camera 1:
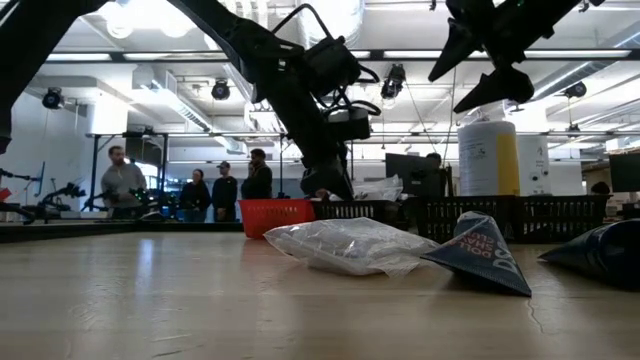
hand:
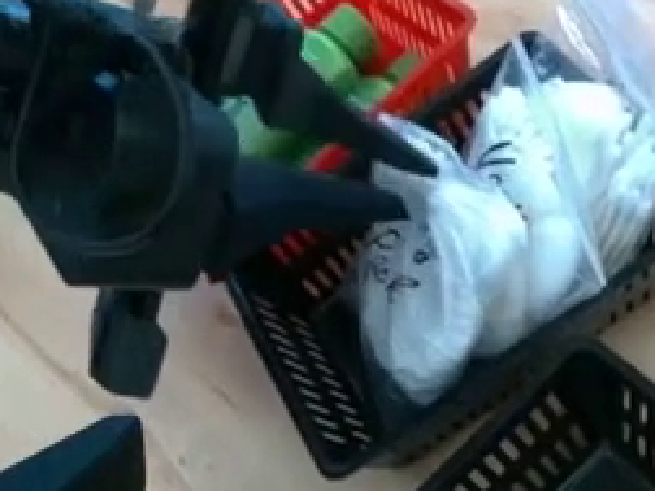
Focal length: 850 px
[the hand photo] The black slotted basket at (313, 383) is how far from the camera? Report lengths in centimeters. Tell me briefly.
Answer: The black slotted basket at (313, 383) is at a depth of 31.7 cm.
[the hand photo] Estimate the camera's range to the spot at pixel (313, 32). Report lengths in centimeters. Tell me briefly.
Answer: The camera sees the spot at pixel (313, 32) at a depth of 38.7 cm.
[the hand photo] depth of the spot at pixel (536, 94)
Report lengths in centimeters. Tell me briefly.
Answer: The spot at pixel (536, 94) appears at a camera distance of 29.3 cm.
